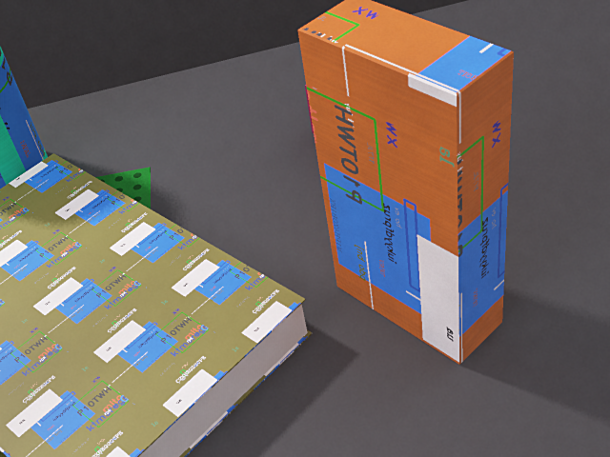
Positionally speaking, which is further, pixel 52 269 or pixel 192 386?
pixel 52 269

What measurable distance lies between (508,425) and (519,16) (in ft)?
1.246

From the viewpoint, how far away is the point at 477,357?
17.51 inches

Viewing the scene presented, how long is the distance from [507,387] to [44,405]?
0.754 feet

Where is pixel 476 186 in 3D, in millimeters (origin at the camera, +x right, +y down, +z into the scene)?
(74, -18, 371)

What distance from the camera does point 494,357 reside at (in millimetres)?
443

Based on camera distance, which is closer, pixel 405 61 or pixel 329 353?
pixel 405 61

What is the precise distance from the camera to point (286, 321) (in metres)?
0.449

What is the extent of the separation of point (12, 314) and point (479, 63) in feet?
0.942

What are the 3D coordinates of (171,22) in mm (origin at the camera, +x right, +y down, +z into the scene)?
(-153, -236, 981)

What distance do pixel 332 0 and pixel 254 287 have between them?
63.0 cm

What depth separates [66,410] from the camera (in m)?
0.418

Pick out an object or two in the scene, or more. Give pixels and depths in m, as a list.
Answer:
- box (413, 168): 0.374 m

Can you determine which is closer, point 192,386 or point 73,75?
point 192,386

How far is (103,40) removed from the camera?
97.6 cm

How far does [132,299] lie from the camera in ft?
1.532

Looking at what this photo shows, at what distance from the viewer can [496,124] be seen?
1.180 feet

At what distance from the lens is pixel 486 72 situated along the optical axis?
336 mm
